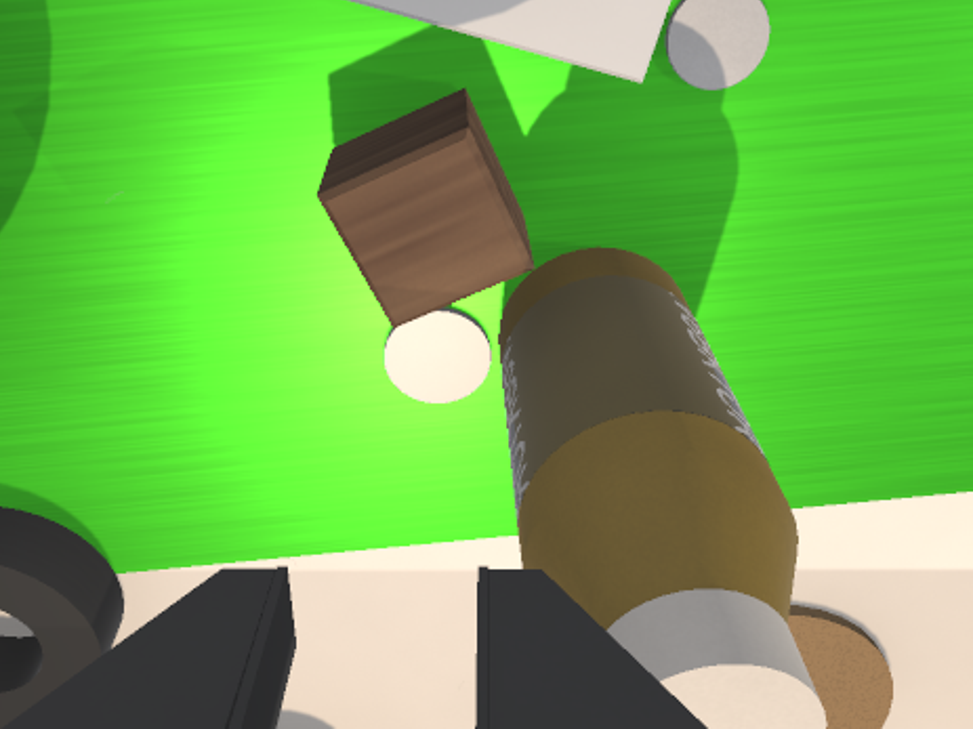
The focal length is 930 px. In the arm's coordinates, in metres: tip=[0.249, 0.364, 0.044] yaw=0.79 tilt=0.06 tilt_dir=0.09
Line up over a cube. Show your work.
Cube: pixel (425, 209)
Where the gripper would land: (410, 258)
Offset right in the picture ≈ 0.004 m
Offset up in the picture ≈ 0.009 m
Picture right, in the arm's axes = (cos(yaw), sin(yaw)) = (cos(0.79), sin(0.79)) = (0.704, 0.710)
Picture up, in the arm's axes = (-sin(yaw), cos(yaw)) = (-0.710, 0.704)
Move = offset right × picture right + offset up × picture up = 0.004 × (0.704, 0.710) + 0.009 × (-0.710, 0.704) = (-0.004, 0.009) m
New position = tip + move = (0.249, 0.364) + (-0.004, 0.009) = (0.245, 0.373) m
Distance to move = √((-0.004)² + 0.009²) = 0.010 m
Lined up already (within 0.02 m)? 0.010 < 0.02, so yes
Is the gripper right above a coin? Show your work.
Coin: pixel (438, 356)
Where the gripper would land: (410, 258)
Offset right in the picture ≈ 0.005 m
Offset up in the picture ≈ -0.037 m
Picture right, in the arm's axes = (cos(yaw), sin(yaw)) = (cos(0.79), sin(0.79)) = (0.704, 0.710)
Picture up, in the arm's axes = (-sin(yaw), cos(yaw)) = (-0.710, 0.704)
Move = offset right × picture right + offset up × picture up = 0.005 × (0.704, 0.710) + (-0.037) × (-0.710, 0.704) = (0.030, -0.022) m
New position = tip + move = (0.249, 0.364) + (0.030, -0.022) = (0.279, 0.342) m
Distance to move = √(0.030² + (-0.022)²) = 0.037 m
Lined up (within 0.02 m)? 0.037 ≥ 0.02, so no
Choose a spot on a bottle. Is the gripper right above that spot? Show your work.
Bottle: pixel (652, 488)
Where the gripper would land: (410, 258)
Offset right in the picture ≈ 0.037 m
Offset up in the picture ≈ -0.014 m
Picture right, in the arm's axes = (cos(yaw), sin(yaw)) = (cos(0.79), sin(0.79)) = (0.704, 0.710)
Picture up, in the arm's axes = (-sin(yaw), cos(yaw)) = (-0.710, 0.704)
Move = offset right × picture right + offset up × picture up = 0.037 × (0.704, 0.710) + (-0.014) × (-0.710, 0.704) = (0.036, 0.016) m
New position = tip + move = (0.249, 0.364) + (0.036, 0.016) = (0.285, 0.380) m
Distance to move = √(0.036² + 0.016²) = 0.039 m
Lined up (within 0.02 m)? 0.039 ≥ 0.02, so no
